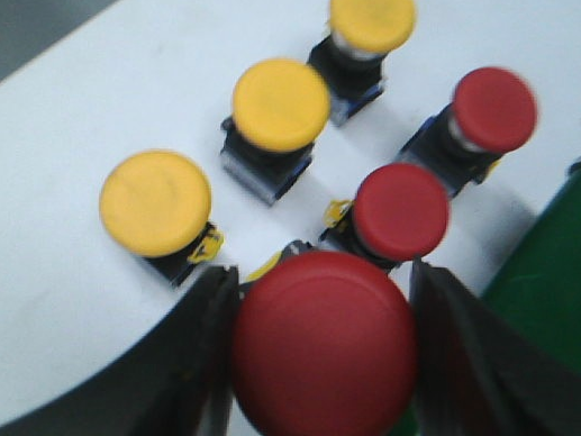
1. If the yellow mushroom-head push button at (280,101) and the large red button at (495,106) are sorted by x with reverse=True, which ends up last, the yellow mushroom-head push button at (280,101) or the large red button at (495,106)?
A. the large red button
B. the yellow mushroom-head push button
B
2. If a scanner bar swept this photo starting at its right side, which would it pass over later, the large red button at (495,106) or the yellow mushroom-head push button at (280,101)?
A. the large red button
B. the yellow mushroom-head push button
B
